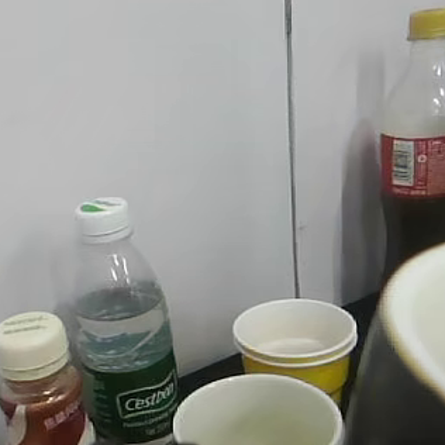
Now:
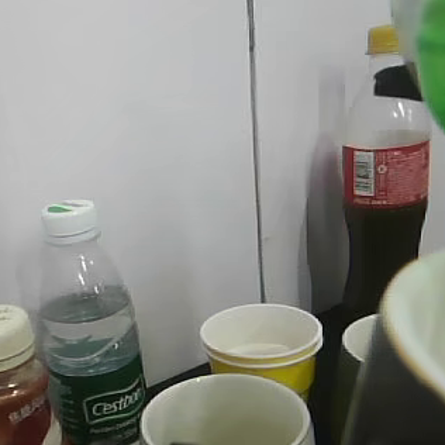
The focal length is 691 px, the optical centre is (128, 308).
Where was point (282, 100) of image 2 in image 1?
[319, 88]
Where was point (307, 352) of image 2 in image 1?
[341, 351]
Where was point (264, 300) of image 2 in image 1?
[297, 293]
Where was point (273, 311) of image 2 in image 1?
[306, 308]
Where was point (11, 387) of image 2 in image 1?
[46, 395]
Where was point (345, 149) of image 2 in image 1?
[384, 138]
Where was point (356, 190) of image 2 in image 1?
[395, 180]
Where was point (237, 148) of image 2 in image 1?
[272, 138]
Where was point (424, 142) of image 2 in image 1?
out of view
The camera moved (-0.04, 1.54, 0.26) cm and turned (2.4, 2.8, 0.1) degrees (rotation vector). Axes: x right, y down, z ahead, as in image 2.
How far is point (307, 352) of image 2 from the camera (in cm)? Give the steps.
Match in image 1: (341, 351)
Lens distortion: small
Without the rotation = (341, 351) rotated by (-2.4, -2.8, -0.1) degrees = (305, 379)
Shift in y = 379 - 352 = 27 px
Pixels from centre = 379 - 308 = 71 px
Depth = (focal length × move down - pixels from centre × move ahead) / shift = (691 × 1.54 - 71 × 0.26) / 27 = (1064.14 - 18.46) / 27 = 1045.68 / 27 = 38.7 cm
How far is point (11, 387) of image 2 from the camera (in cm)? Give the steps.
Match in image 1: (46, 395)
Lens distortion: small
Without the rotation = (46, 395) rotated by (-2.4, -2.8, -0.1) degrees = (11, 425)
Shift in y = 425 - 387 = 38 px
Pixels from centre = 425 - 308 = 117 px
Depth = (focal length × move down - pixels from centre × move ahead) / shift = (691 × 1.54 - 117 × 0.26) / 38 = (1064.14 - 30.42) / 38 = 1033.72 / 38 = 27.2 cm
